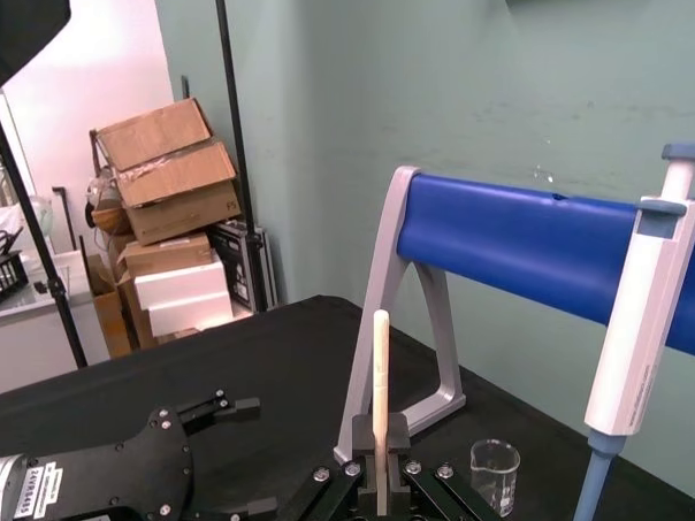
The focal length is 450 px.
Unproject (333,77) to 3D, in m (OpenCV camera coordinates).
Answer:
(-0.036, -0.458, 1.135)

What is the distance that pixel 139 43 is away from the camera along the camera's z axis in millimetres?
2263

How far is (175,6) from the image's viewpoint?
2.021 meters

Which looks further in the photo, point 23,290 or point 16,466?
point 23,290

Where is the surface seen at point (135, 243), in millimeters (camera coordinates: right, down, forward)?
(-832, -67, 1778)

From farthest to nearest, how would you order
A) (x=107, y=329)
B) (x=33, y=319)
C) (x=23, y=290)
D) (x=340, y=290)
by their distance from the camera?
(x=107, y=329) > (x=340, y=290) > (x=23, y=290) > (x=33, y=319)

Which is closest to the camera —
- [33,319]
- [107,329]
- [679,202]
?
[679,202]

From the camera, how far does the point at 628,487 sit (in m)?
0.392

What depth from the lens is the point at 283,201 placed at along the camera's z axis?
5.049 ft

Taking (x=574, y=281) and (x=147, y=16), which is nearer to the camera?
(x=574, y=281)

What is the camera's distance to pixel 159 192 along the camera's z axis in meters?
1.594

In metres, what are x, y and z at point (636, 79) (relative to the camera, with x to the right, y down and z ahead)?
(0.373, -0.233, 0.577)

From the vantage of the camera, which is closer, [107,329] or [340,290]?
[340,290]

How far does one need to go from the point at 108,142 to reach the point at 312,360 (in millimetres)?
1325

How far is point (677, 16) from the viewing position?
1.733 ft

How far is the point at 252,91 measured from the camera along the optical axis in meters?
1.540

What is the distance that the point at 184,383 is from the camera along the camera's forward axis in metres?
0.581

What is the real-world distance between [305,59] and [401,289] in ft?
2.190

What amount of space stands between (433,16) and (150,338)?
180.9 cm

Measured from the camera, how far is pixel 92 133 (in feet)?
5.091

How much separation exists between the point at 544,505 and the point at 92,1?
262.8 centimetres

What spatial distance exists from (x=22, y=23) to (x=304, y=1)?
24.56 inches

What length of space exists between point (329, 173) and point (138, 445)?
3.367 feet
